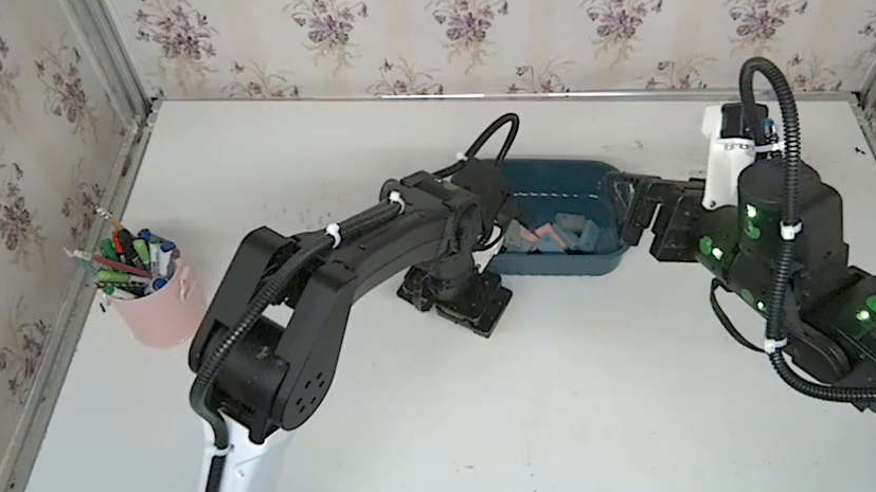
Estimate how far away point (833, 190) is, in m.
0.532
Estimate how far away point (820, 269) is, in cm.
54.4
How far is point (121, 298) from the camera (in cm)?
86.7
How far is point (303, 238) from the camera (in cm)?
59.6
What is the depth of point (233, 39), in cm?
117.0
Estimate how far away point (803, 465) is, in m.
0.864
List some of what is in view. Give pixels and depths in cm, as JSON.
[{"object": "coloured pens in cup", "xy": [129, 263], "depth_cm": 90.2}]
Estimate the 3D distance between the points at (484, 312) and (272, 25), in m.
0.568
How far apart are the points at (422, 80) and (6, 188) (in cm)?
58.3
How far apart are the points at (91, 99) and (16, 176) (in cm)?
20.8
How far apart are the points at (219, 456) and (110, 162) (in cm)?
75.0
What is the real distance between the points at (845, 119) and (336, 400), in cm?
94.5
